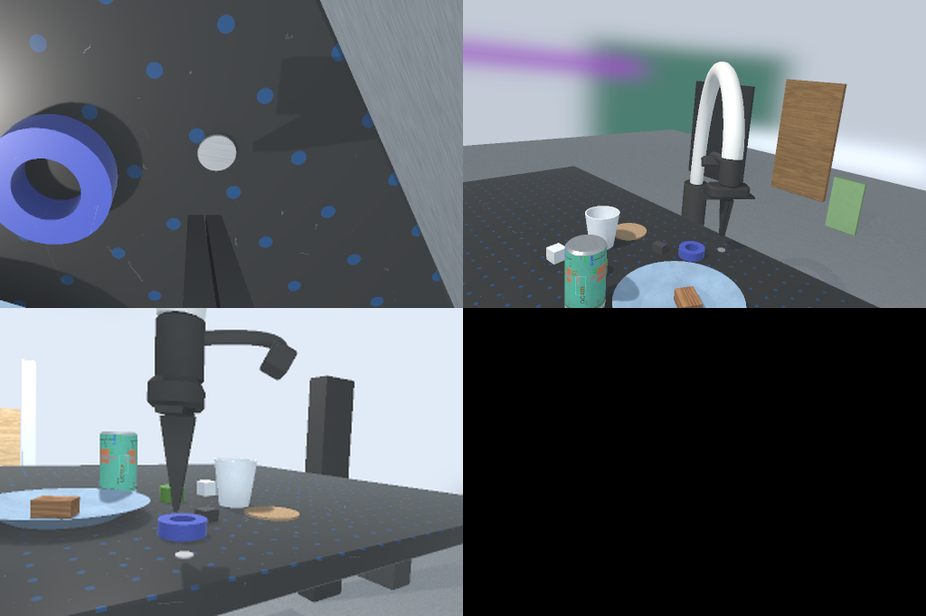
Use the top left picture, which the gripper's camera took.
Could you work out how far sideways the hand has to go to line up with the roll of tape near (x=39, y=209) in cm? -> Left: 7.8 cm.
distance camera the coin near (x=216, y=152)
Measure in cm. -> 19.9 cm.
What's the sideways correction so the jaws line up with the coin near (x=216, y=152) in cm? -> Right: 0.8 cm.
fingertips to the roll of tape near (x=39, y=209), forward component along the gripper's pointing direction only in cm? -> 3.3 cm.
